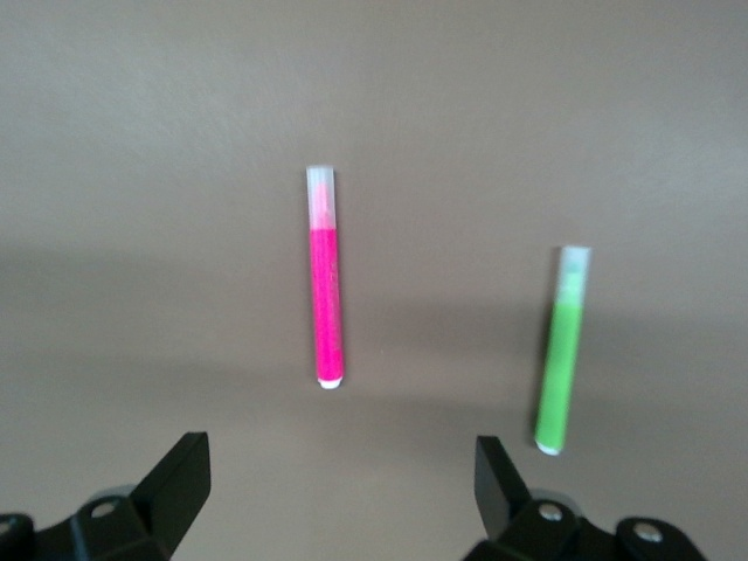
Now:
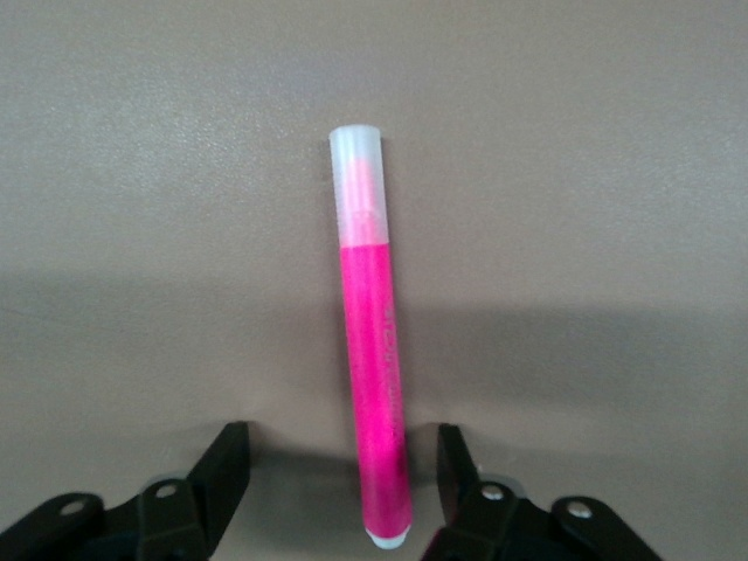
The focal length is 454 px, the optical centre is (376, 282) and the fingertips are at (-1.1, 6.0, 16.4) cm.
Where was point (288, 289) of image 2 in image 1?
[269, 257]
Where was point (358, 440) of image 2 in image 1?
[315, 328]
